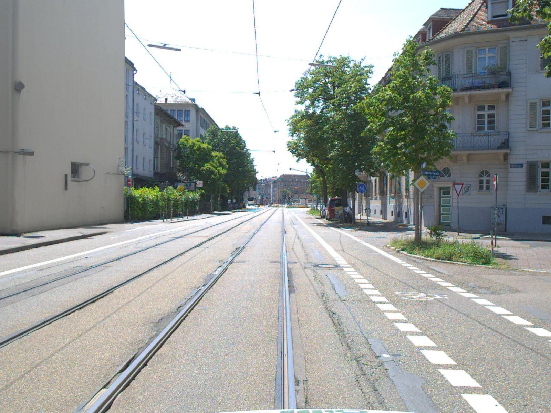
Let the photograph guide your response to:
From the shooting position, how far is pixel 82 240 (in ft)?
76.1

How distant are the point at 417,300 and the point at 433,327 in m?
1.94

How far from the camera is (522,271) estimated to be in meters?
13.7

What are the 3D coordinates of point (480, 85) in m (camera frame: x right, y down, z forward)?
(11.92, -6.75, 31.97)

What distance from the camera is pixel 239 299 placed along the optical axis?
29.7ft

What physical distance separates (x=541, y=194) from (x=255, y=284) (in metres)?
25.4

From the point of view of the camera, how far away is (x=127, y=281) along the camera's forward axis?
36.8ft

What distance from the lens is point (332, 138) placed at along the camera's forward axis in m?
42.5

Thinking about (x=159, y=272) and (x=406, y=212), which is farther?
(x=406, y=212)

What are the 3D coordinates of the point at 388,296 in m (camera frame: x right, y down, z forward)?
(1.94, 1.46, 9.42)

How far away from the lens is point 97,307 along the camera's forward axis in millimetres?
8419

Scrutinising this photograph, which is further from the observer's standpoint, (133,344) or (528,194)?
(528,194)

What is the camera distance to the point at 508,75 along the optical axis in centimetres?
3166

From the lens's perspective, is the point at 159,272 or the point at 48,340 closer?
the point at 48,340

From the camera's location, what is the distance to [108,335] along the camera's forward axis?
21.7 ft

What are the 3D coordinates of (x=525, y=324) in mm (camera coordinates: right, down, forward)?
(3425, 1533, 7509)

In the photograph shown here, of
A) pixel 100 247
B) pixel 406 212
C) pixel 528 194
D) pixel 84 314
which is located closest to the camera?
pixel 84 314

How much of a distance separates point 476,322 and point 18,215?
1965 cm

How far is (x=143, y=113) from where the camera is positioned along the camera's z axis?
222 feet

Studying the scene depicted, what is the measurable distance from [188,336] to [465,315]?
4033 mm

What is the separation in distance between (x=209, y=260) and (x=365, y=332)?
28.1 feet

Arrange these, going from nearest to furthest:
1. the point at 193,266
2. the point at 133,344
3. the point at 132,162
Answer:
1. the point at 133,344
2. the point at 193,266
3. the point at 132,162

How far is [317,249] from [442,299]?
9.63 metres
